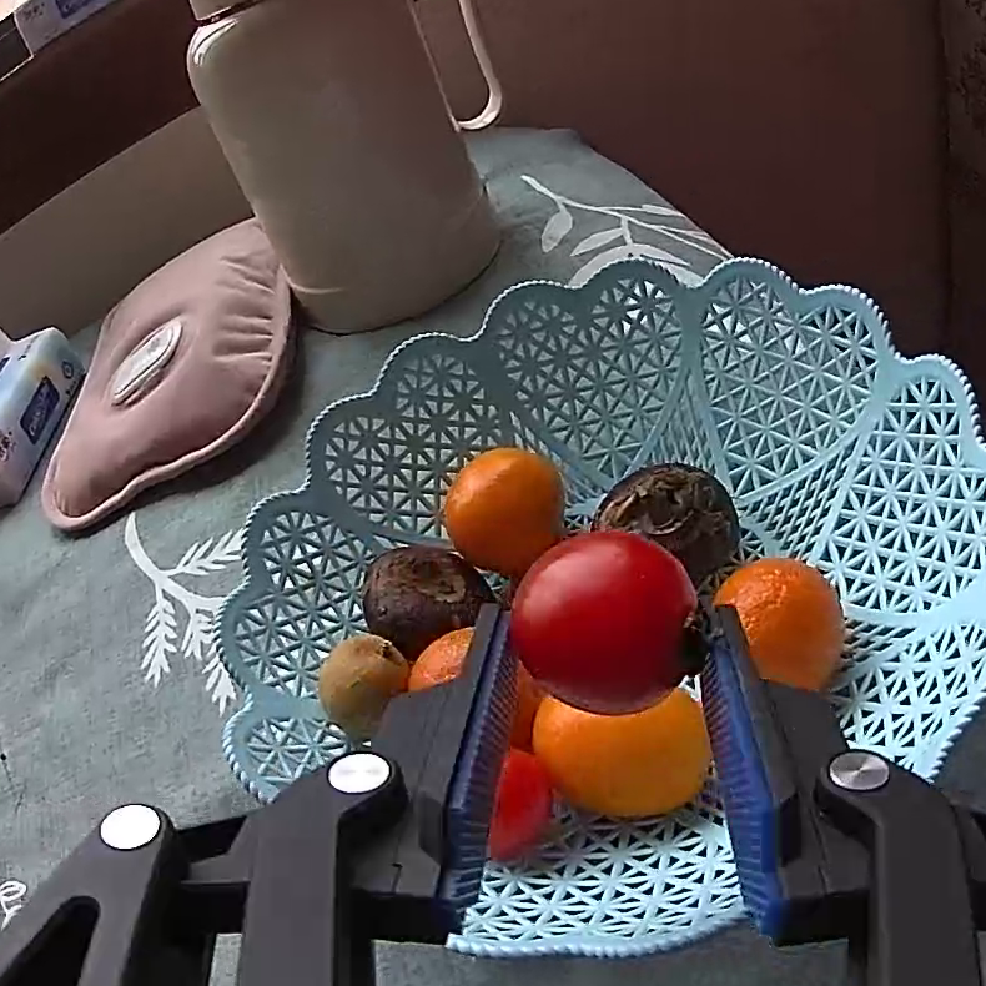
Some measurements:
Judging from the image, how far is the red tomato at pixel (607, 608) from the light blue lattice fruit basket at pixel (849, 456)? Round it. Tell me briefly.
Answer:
Just about 14 cm.
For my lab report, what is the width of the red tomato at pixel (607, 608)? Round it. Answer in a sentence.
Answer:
I'd estimate 3 cm.
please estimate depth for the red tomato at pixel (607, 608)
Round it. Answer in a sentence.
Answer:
It's about 11 cm away.
